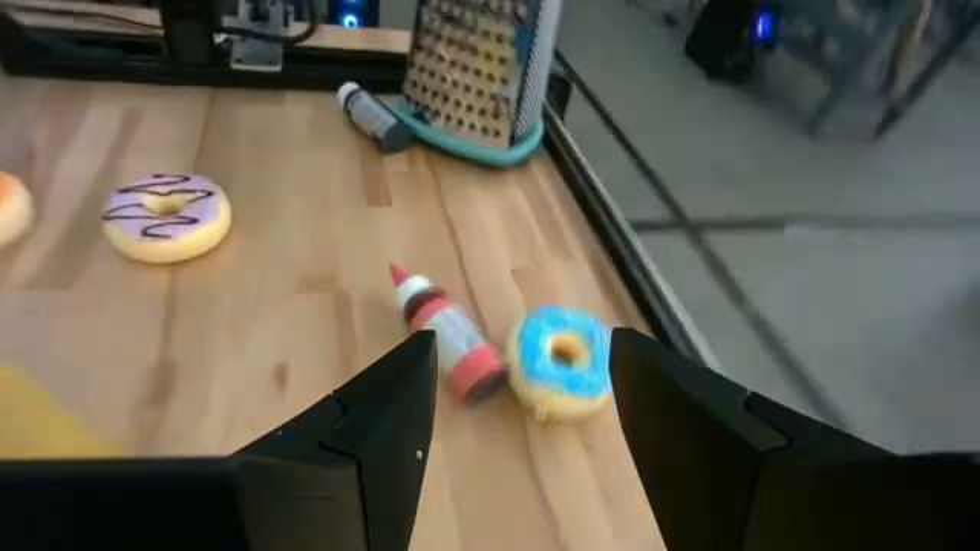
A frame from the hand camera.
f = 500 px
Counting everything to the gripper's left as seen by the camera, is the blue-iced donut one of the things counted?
no

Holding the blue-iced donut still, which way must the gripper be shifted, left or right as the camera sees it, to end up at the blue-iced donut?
right

